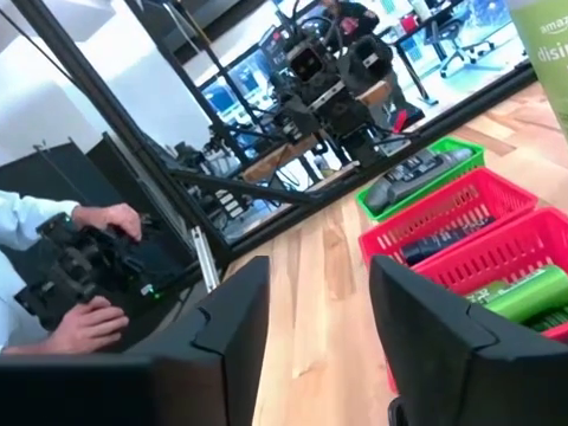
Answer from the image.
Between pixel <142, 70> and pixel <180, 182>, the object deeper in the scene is pixel <142, 70>.
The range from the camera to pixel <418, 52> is 13.0 ft.
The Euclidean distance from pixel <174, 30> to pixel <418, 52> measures 8.8 ft.
